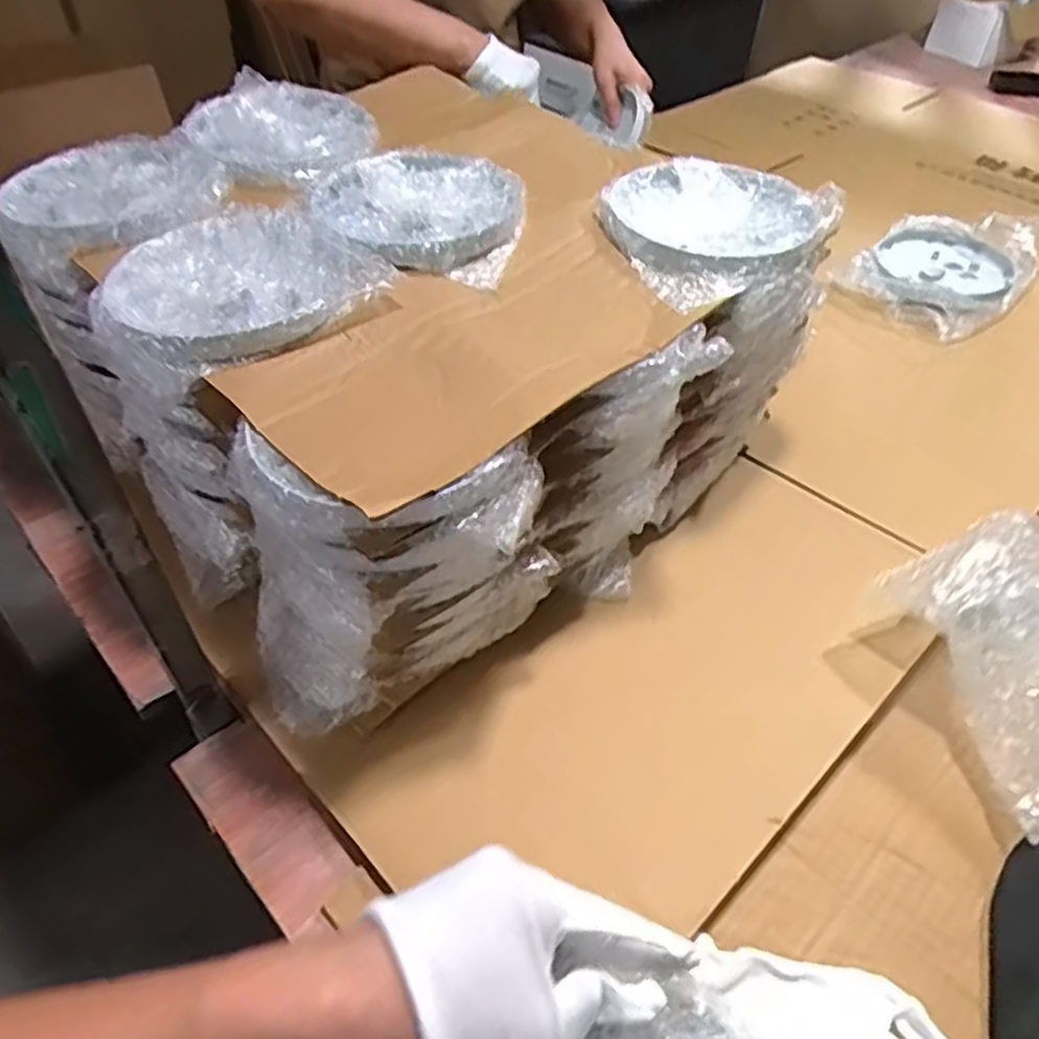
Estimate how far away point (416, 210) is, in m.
0.505
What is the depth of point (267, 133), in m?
0.562
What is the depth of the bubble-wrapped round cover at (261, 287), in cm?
45.1
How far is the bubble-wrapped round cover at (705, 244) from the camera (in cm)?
50.8
